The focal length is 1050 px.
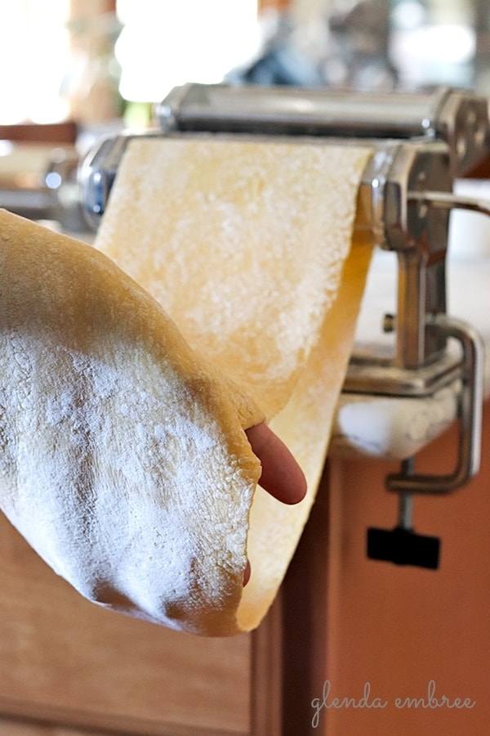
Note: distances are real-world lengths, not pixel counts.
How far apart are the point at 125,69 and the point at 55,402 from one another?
9.20ft

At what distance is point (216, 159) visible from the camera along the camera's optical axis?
1.94 ft

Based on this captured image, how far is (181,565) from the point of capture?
16.5 inches

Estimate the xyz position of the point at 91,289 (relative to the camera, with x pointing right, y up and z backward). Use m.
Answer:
(-0.06, 0.03, -0.39)

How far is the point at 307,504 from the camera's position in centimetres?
54

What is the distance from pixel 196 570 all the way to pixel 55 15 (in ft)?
14.2

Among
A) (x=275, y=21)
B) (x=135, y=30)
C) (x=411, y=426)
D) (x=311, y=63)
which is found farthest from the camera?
(x=135, y=30)

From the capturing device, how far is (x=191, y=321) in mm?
549

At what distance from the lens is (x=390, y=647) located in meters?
0.66

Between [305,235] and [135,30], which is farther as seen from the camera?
[135,30]

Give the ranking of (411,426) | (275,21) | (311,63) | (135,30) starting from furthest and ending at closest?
(135,30) → (275,21) → (311,63) → (411,426)

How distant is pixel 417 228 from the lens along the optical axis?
56 cm

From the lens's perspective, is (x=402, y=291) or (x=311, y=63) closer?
(x=402, y=291)

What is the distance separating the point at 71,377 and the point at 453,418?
11.1 inches

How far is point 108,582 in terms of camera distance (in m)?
0.46

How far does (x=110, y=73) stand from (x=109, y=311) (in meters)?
2.12

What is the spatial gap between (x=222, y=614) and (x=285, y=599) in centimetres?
17

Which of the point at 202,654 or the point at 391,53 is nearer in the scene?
the point at 202,654

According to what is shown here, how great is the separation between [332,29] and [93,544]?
1.86 metres

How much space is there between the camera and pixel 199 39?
417 cm

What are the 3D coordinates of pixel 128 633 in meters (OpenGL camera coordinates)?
(-0.07, -0.16, -0.63)

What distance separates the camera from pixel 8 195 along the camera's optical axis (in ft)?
3.42

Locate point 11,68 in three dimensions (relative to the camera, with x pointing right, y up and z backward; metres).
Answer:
(-1.01, 1.29, -4.53)
